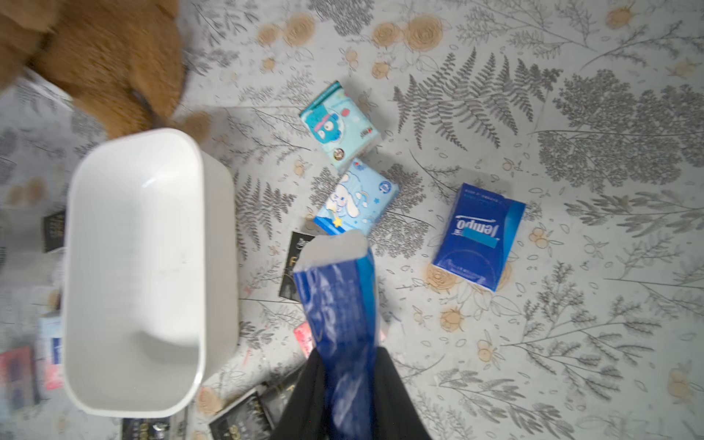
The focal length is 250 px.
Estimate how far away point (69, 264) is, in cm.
25.2
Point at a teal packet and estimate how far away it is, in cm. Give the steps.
Pixel: (333, 118)
Opposite edges: (315, 98), (361, 155)
Apparent size = sqrt((361 - 315)^2 + (155 - 98)^2) = 73 px
True size: about 7.4 cm
Depth = focal length * true size / apparent size = 250 * 7.4 / 73 = 25.3 cm
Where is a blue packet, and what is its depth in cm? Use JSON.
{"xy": [485, 219], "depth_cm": 20.6}
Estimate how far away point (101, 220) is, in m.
0.281
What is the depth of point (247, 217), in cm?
28.5
